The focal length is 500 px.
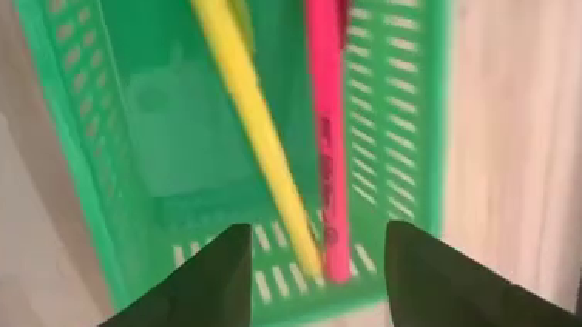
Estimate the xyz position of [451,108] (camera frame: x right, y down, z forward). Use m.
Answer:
(0.074, -0.025, 0.234)

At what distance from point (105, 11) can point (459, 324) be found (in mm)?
150

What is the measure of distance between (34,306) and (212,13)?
5.81 inches

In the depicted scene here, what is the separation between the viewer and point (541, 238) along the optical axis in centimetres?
29.1

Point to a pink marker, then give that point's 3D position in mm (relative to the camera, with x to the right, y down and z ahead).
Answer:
(323, 60), at (11, -36, 174)

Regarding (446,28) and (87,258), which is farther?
(87,258)

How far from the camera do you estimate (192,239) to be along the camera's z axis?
0.210 m

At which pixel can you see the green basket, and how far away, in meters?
(107, 108), 0.161 meters

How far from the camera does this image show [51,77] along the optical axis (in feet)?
0.391

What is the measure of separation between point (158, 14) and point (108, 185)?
0.217 feet

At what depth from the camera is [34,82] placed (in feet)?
0.574

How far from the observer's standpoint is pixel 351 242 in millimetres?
204

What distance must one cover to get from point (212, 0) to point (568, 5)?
167 mm

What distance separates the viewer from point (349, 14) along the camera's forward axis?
0.181m

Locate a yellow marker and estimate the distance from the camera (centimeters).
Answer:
(232,77), 17.1 centimeters

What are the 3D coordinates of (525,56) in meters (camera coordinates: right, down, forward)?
(0.109, -0.050, 0.235)

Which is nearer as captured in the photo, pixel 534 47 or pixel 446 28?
pixel 446 28

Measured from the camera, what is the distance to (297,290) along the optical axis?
19.1 centimetres

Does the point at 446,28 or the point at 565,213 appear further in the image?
the point at 565,213

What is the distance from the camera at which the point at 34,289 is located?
20.8cm
